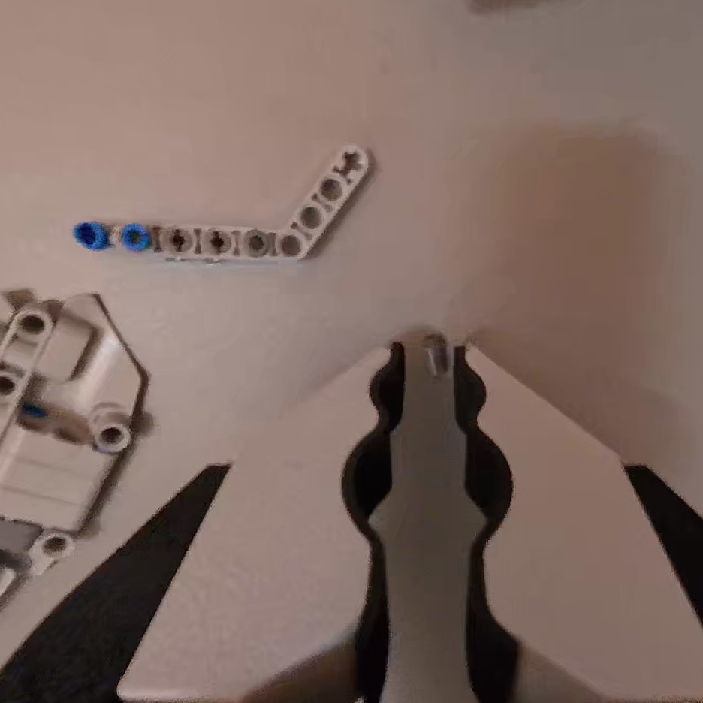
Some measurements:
Can you tell how much farther the camera is from the point at (x=233, y=269) than from the point at (x=506, y=561), in inches? Digits only.
3.3
Estimate how far from the lens the point at (x=281, y=132) is. [inches] Digits only.
6.1
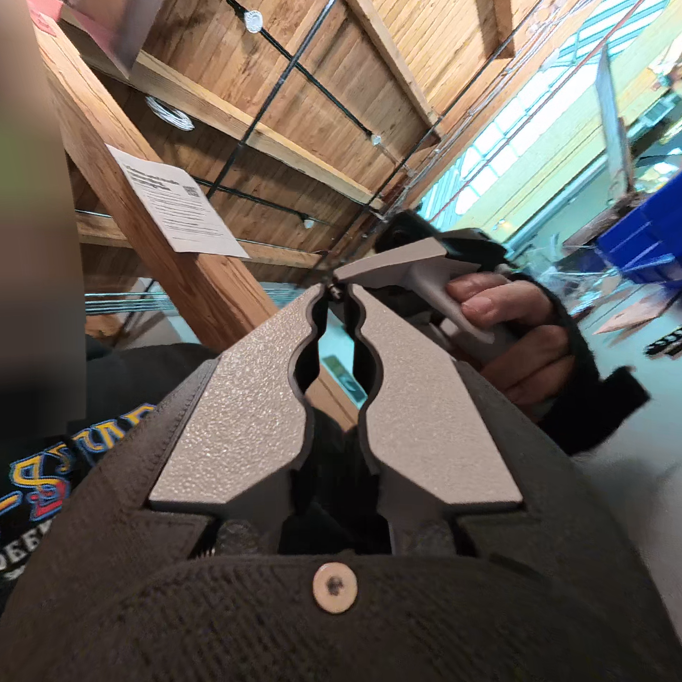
Can you tell how much farther the camera is from the point at (x=51, y=15) than from the point at (x=373, y=458), in inches? Digits only.
54.4
Estimate how far from the lens the point at (x=106, y=64) is. [inches] Digits only.
73.0
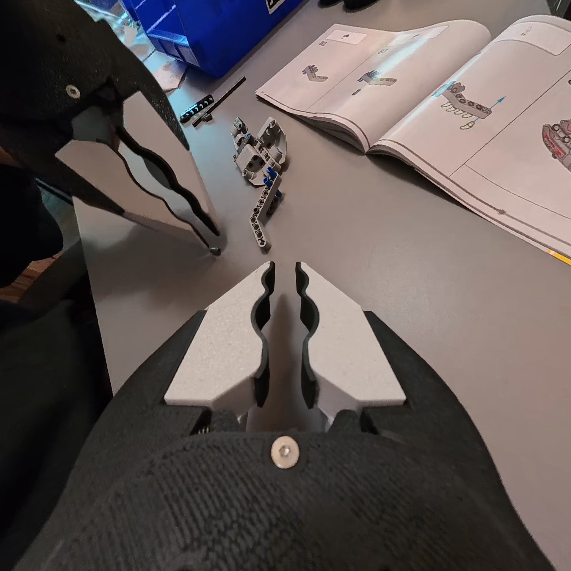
Can you tell how much farther the camera is from the point at (x=190, y=126) than from the point at (x=266, y=112), in inches? Digits only.
2.3
Estimate how far from the lens the point at (x=32, y=221) is. [inches] Digits only.
9.8
